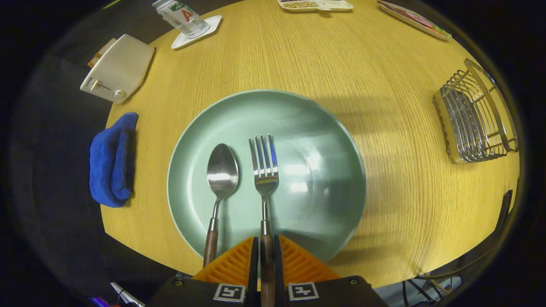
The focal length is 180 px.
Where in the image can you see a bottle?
(179,16)

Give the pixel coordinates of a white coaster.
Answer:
(207, 28)

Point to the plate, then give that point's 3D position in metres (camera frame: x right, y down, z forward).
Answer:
[328,185], at (0.045, 0.028, 0.134)

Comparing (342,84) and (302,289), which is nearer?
(302,289)

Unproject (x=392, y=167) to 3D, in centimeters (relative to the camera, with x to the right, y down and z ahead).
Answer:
(10.8, 1.2, 13.2)

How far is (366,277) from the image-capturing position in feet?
0.36

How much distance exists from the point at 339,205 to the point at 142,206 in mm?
275

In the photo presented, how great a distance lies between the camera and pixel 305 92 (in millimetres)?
168

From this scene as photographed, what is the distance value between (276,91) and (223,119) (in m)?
0.06

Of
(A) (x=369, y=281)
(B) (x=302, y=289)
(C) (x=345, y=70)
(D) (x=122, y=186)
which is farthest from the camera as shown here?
(D) (x=122, y=186)

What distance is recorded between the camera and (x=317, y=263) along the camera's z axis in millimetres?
85

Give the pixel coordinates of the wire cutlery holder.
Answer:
(478,118)

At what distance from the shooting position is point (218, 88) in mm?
201

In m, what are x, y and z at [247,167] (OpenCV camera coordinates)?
(-0.024, 0.015, 0.162)

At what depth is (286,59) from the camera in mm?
183

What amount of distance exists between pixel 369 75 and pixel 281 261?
0.701ft

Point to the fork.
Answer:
(265, 185)

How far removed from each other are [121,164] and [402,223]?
37.4 cm

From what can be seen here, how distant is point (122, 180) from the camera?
198 millimetres

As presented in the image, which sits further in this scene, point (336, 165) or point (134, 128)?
point (134, 128)

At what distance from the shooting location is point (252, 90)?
0.15m

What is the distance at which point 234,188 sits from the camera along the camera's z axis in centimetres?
15.2

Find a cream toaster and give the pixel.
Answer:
(117, 68)
